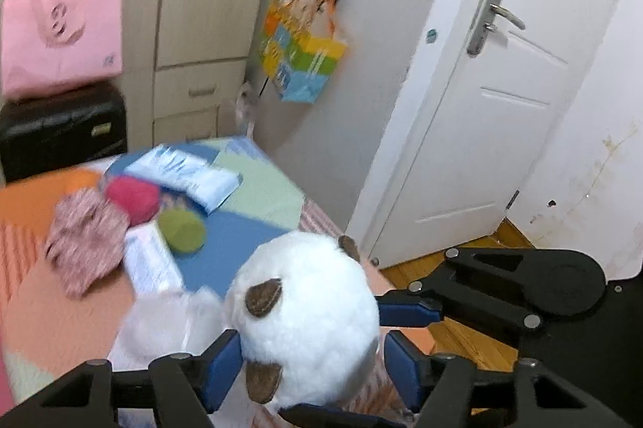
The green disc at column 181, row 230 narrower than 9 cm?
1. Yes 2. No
1
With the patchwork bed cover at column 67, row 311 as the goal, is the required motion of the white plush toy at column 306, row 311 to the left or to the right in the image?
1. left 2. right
1
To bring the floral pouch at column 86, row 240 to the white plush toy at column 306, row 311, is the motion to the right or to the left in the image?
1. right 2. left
1
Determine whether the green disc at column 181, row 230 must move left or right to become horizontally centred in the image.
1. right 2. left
1
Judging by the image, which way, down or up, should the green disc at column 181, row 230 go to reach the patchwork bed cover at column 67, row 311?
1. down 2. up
1
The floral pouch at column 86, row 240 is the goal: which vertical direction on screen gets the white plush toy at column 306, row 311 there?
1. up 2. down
1
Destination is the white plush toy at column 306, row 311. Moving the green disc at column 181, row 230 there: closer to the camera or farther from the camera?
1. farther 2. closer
2
